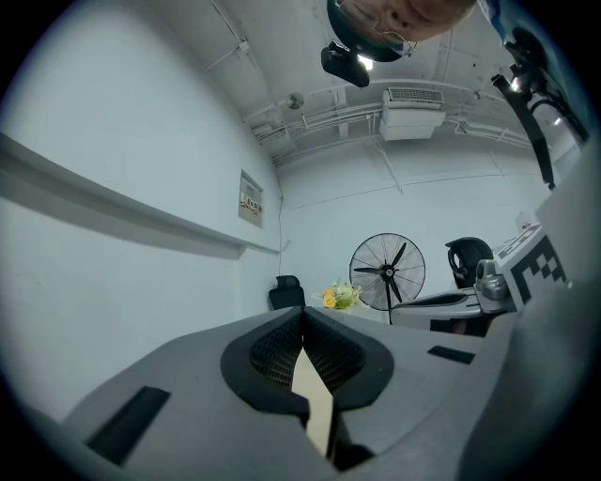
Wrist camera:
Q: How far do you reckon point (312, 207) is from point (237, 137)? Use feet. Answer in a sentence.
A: The direct distance between point (312, 207) and point (237, 137) works out to 4.4 feet.
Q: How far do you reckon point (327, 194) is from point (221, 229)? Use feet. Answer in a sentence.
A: The direct distance between point (327, 194) and point (221, 229) works out to 4.9 feet.
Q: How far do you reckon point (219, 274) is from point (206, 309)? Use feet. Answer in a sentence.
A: The direct distance between point (219, 274) and point (206, 309) works out to 1.0 feet.
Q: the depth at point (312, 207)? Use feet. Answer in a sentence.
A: From the viewpoint of this photo, point (312, 207) is 6.6 feet away.
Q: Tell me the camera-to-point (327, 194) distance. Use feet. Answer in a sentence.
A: Point (327, 194) appears at a camera distance of 6.5 feet.
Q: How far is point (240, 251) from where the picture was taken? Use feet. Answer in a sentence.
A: The depth of point (240, 251) is 4.3 feet.
